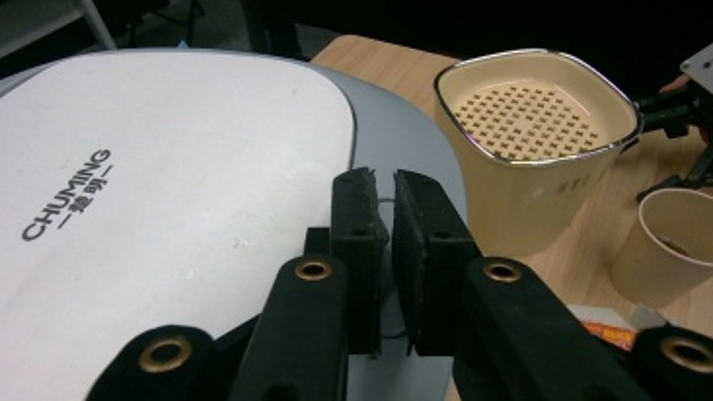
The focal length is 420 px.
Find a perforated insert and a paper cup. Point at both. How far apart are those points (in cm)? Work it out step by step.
Perforated insert: pixel (532, 131), depth ≈ 35.6 cm
Paper cup: pixel (686, 244), depth ≈ 35.1 cm
Offset in the image plane ≈ 15.9 cm
Depth offset = 35.6 - 35.1 = 0.5 cm
Straight-line distance = sqrt(offset in the image plane^2 + depth offset^2) = sqrt(15.9^2 + 0.5^2) = 15.9 cm
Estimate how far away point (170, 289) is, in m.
0.11
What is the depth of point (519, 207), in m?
0.34
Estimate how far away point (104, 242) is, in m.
0.12
